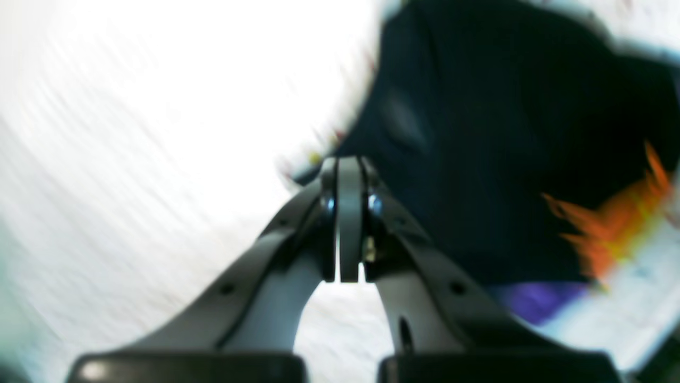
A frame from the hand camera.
The camera sees the surface at (172, 29) at a depth of 26 cm.
The distance between the camera and the surface at (64, 126) comes out to 28 cm.
Comparing the surface at (190, 140) and the surface at (596, 258), the smaller distance from the camera belongs to the surface at (596, 258).
The scene depth at the surface at (305, 116) is 23 cm.
Straight-line distance, the surface at (64, 126) to the surface at (305, 116): 25 cm.
